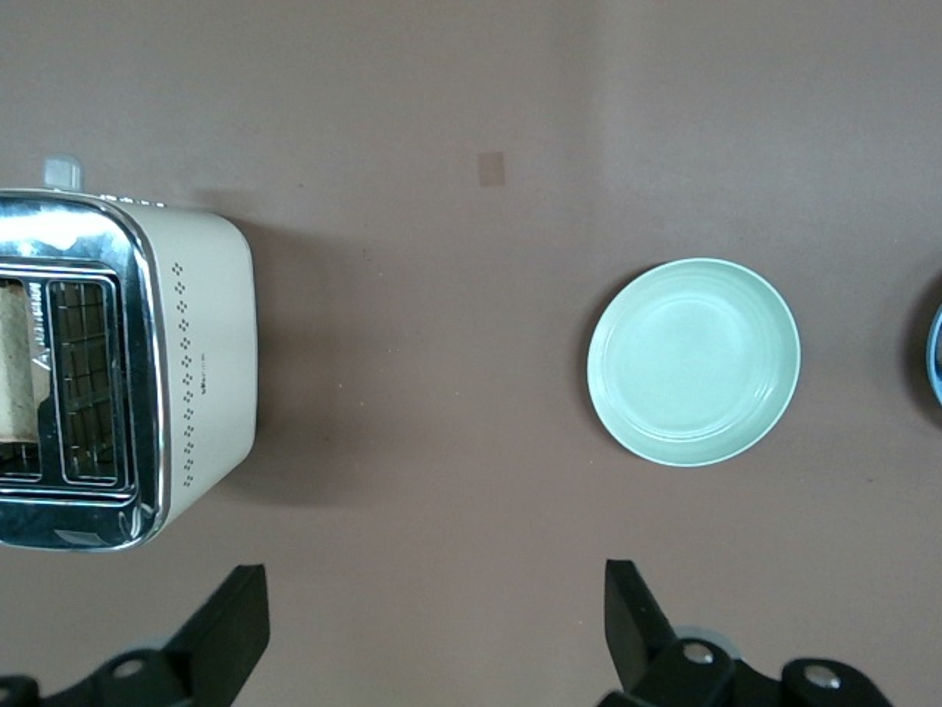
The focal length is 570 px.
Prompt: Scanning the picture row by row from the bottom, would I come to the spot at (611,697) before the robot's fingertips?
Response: yes

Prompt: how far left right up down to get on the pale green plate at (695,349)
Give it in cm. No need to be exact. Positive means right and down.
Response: [22, -4]

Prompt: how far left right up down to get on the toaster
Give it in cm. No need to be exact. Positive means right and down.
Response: [-22, -6]

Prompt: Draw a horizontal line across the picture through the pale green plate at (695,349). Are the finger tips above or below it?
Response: below

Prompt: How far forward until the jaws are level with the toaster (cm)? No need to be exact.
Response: 21

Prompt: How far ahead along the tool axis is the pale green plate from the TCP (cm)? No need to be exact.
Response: 38

